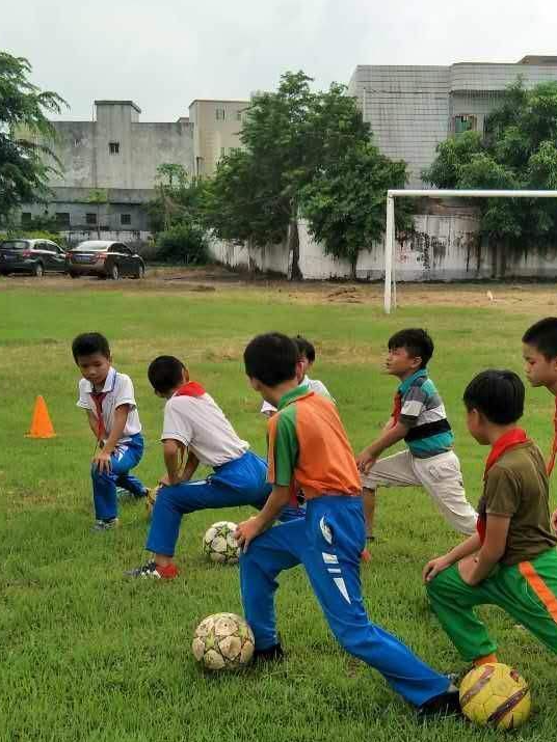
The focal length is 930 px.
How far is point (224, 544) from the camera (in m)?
5.645
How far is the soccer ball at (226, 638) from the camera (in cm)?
405.1
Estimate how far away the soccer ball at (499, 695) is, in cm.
357.2
